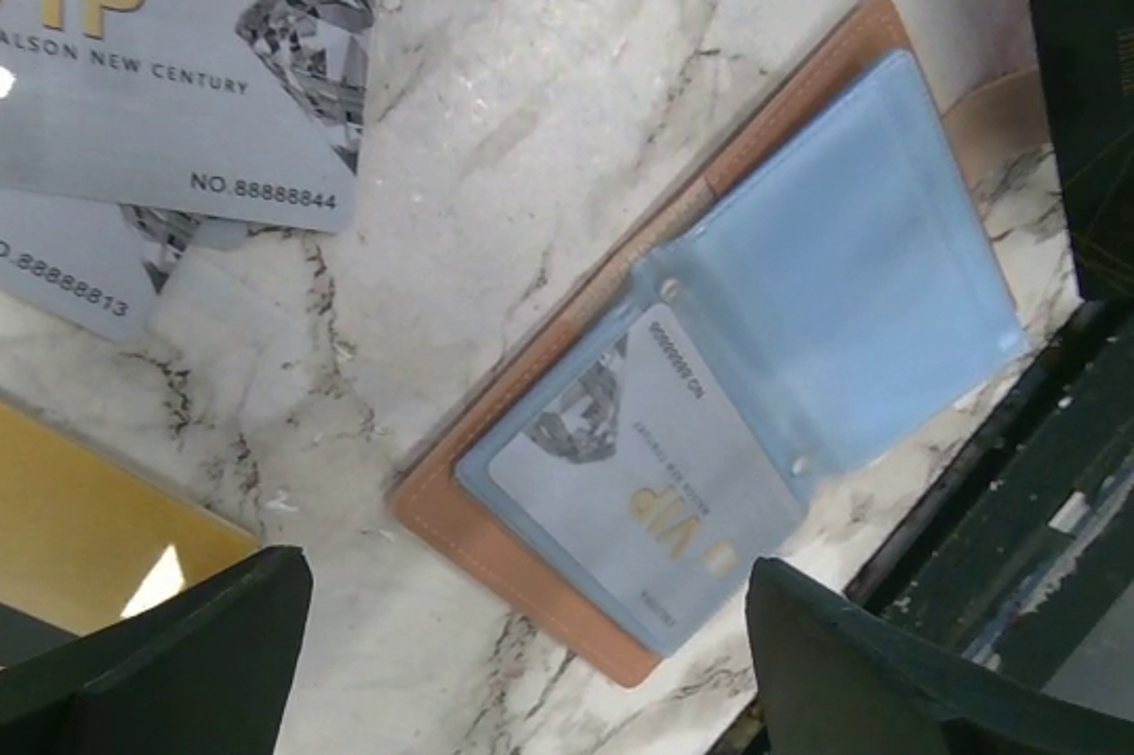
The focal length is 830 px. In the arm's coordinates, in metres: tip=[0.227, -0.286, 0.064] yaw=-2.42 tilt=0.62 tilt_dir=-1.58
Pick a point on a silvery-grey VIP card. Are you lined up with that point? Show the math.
Silvery-grey VIP card: at (196, 85)
Spot straight below the gripper: (444, 488)
Gap right in the picture: about -0.039 m
Gap up in the picture: about 0.082 m
Picture right, in the arm's axes = (cos(yaw), sin(yaw)) = (cos(-2.42), sin(-2.42)) = (-0.751, -0.661)
Picture up, in the arm's axes = (-sin(yaw), cos(yaw)) = (0.661, -0.751)
Move = gap right * picture right + gap up * picture up = -0.039 * (-0.751, -0.661) + 0.082 * (0.661, -0.751) = (0.083, -0.036) m
Target = tip + move = (0.227, -0.286) + (0.083, -0.036) = (0.310, -0.322) m
Length of the move = sqrt(0.083^2 + (-0.036)^2) = 0.090 m
Lined up (within 0.02 m)? 0.090 >= 0.02, so no
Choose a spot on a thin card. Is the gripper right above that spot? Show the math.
Thin card: at (640, 470)
Spot straight below the gripper: (444, 488)
Gap right in the picture: about 0.046 m
Gap up in the picture: about -0.002 m
Picture right, in the arm's axes = (cos(yaw), sin(yaw)) = (cos(-2.42), sin(-2.42)) = (-0.751, -0.661)
Picture up, in the arm's axes = (-sin(yaw), cos(yaw)) = (0.661, -0.751)
Move = gap right * picture right + gap up * picture up = 0.046 * (-0.751, -0.661) + (-0.002) * (0.661, -0.751) = (-0.036, -0.029) m
Target = tip + move = (0.227, -0.286) + (-0.036, -0.029) = (0.191, -0.315) m
Length of the move = sqrt((-0.036)^2 + (-0.029)^2) = 0.046 m
Lined up (within 0.02 m)? 0.046 >= 0.02, so no
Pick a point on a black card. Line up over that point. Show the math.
Black card: at (1130, 32)
Spot straight below the gripper: (444, 488)
Gap right in the picture: about 0.125 m
Gap up in the picture: about 0.090 m
Picture right, in the arm's axes = (cos(yaw), sin(yaw)) = (cos(-2.42), sin(-2.42)) = (-0.751, -0.661)
Picture up, in the arm's axes = (-sin(yaw), cos(yaw)) = (0.661, -0.751)
Move = gap right * picture right + gap up * picture up = 0.125 * (-0.751, -0.661) + 0.090 * (0.661, -0.751) = (-0.034, -0.150) m
Target = tip + move = (0.227, -0.286) + (-0.034, -0.150) = (0.193, -0.436) m
Length of the move = sqrt((-0.034)^2 + (-0.150)^2) = 0.154 m
Already lined up (within 0.02 m)? 0.154 >= 0.02, so no
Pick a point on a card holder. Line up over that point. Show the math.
Card holder: at (832, 305)
Spot straight below the gripper: (444, 488)
Gap right in the picture: about 0.097 m
Gap up in the picture: about 0.033 m
Picture right, in the arm's axes = (cos(yaw), sin(yaw)) = (cos(-2.42), sin(-2.42)) = (-0.751, -0.661)
Picture up, in the arm's axes = (-sin(yaw), cos(yaw)) = (0.661, -0.751)
Move = gap right * picture right + gap up * picture up = 0.097 * (-0.751, -0.661) + 0.033 * (0.661, -0.751) = (-0.051, -0.089) m
Target = tip + move = (0.227, -0.286) + (-0.051, -0.089) = (0.176, -0.375) m
Length of the move = sqrt((-0.051)^2 + (-0.089)^2) = 0.103 m
Already lined up (within 0.02 m)? 0.103 >= 0.02, so no
